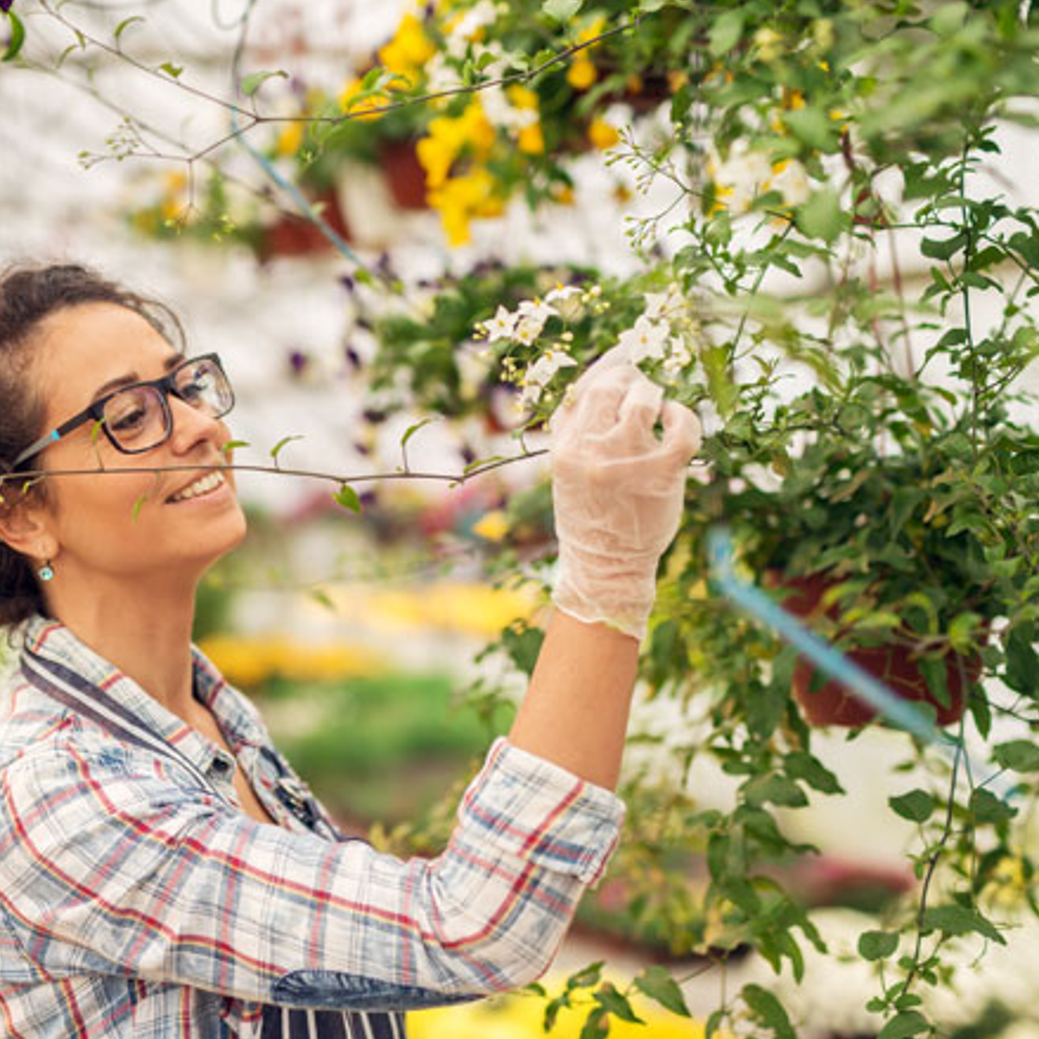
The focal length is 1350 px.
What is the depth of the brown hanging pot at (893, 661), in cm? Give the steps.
Edge pixels: (780, 600), (967, 701)
Actual size ~ 17.0 cm
Size in pixels = sqrt((967 - 780)**2 + (701 - 600)**2) = 213 px
Depth = focal length * actual size / size in pixels = 1350 * 17.0 / 213 = 107.7 cm
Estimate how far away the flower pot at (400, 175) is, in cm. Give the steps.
Edge pixels: (392, 140), (416, 212)
Actual size ~ 13.8 cm
Size in pixels = sqrt((416 - 392)**2 + (212 - 140)**2) = 76 px
Depth = focal length * actual size / size in pixels = 1350 * 13.8 / 76 = 245.1 cm
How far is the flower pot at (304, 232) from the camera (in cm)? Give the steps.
Edge pixels: (256, 252), (344, 215)
Actual size ~ 20.4 cm
Size in pixels = sqrt((344 - 256)**2 + (252 - 215)**2) = 95 px
Depth = focal length * actual size / size in pixels = 1350 * 20.4 / 95 = 289.9 cm
